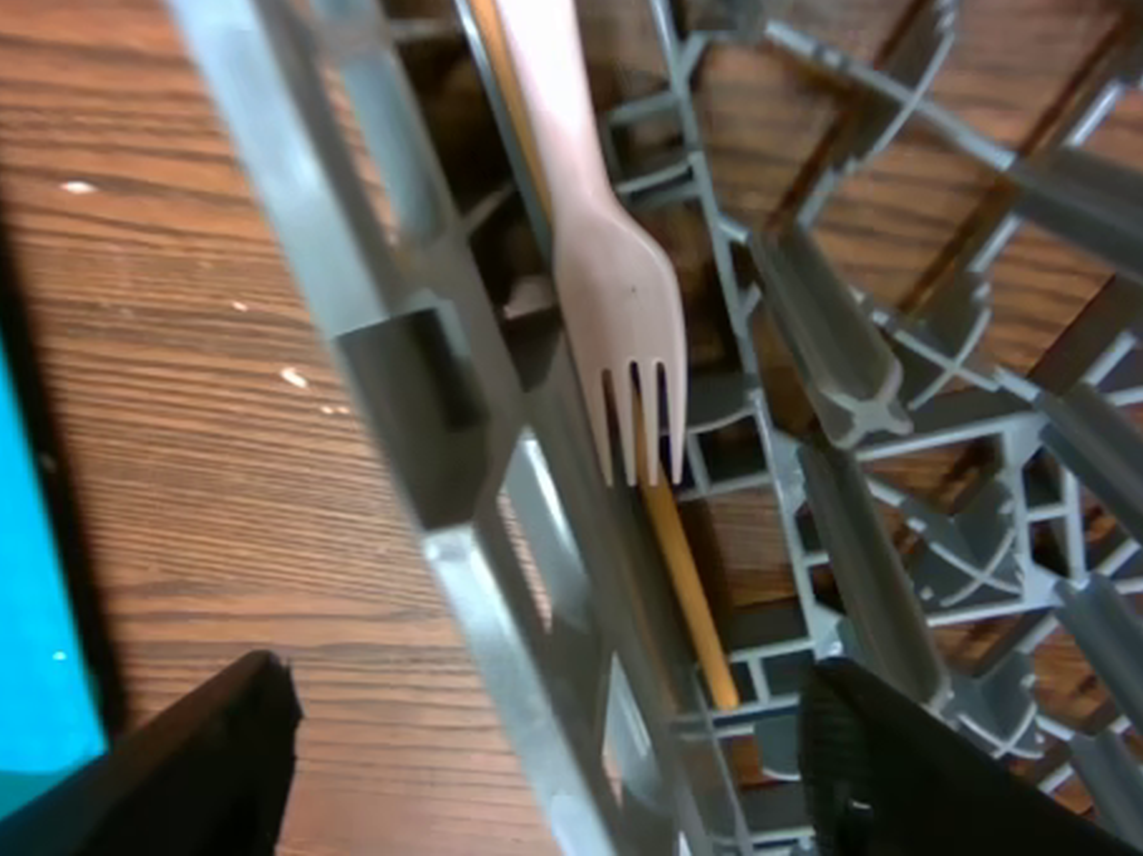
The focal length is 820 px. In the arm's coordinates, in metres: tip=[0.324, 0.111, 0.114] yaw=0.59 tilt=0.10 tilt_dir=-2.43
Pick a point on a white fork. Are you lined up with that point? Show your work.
White fork: pixel (610, 263)
Going straight down, the gripper lands at: (584, 400)
Gap right in the picture ≈ 0.004 m
Gap up in the picture ≈ 0.028 m
Picture right, in the arm's axes = (cos(yaw), sin(yaw)) = (cos(0.59), sin(0.59)) = (0.831, 0.556)
Picture up, in the arm's axes = (-sin(yaw), cos(yaw)) = (-0.556, 0.831)
Move = gap right × picture right + gap up × picture up = 0.004 × (0.831, 0.556) + 0.028 × (-0.556, 0.831) = (-0.012, 0.025) m
Goal = tip + move = (0.324, 0.111) + (-0.012, 0.025) = (0.312, 0.136) m
Length of the move = √((-0.012)² + 0.025²) = 0.028 m
Lined up (within 0.02 m)? 0.028 ≥ 0.02, so no
